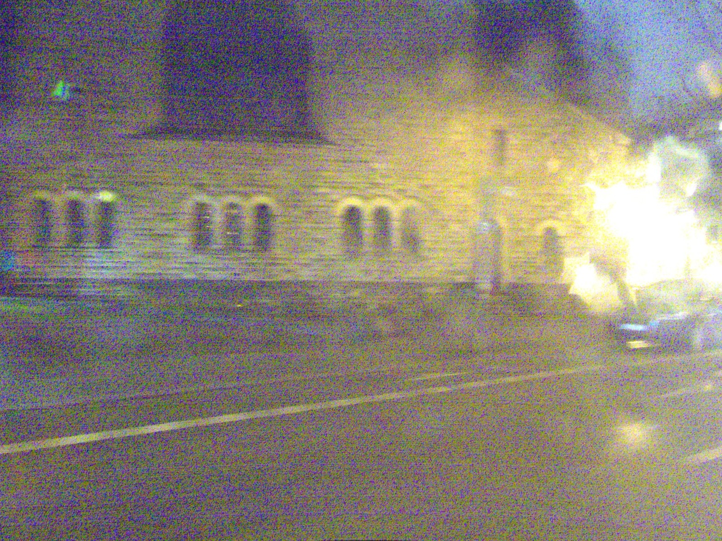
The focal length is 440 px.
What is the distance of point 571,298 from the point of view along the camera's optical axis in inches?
684

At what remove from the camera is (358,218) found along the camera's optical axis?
1635 cm

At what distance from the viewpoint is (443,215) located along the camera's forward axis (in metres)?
16.1

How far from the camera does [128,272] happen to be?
51.0 feet

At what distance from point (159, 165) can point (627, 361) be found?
15.0 meters

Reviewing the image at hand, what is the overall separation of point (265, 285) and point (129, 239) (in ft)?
16.2

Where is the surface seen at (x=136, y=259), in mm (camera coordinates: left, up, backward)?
(7776, 373, -15539)

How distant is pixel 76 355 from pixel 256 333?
3569 millimetres

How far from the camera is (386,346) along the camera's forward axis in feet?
30.5

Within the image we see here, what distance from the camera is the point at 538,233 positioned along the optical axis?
685 inches

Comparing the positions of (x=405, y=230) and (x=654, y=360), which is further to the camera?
(x=405, y=230)

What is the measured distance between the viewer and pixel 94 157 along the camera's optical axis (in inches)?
611

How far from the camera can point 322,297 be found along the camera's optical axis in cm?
1569

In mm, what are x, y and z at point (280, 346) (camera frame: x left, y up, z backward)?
(1620, -1480, -8985)

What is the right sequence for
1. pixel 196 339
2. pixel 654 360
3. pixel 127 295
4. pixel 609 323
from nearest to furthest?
1. pixel 654 360
2. pixel 196 339
3. pixel 609 323
4. pixel 127 295

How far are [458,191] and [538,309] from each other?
489 centimetres

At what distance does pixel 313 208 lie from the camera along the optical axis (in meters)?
15.9

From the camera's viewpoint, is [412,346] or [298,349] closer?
[298,349]

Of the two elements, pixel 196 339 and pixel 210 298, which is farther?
pixel 210 298

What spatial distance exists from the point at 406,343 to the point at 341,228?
7.27 metres

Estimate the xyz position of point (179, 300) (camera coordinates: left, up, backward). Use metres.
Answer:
(6.27, -1.01, -15.48)

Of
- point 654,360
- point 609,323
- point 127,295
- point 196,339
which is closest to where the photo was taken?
point 654,360

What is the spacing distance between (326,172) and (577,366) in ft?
35.8
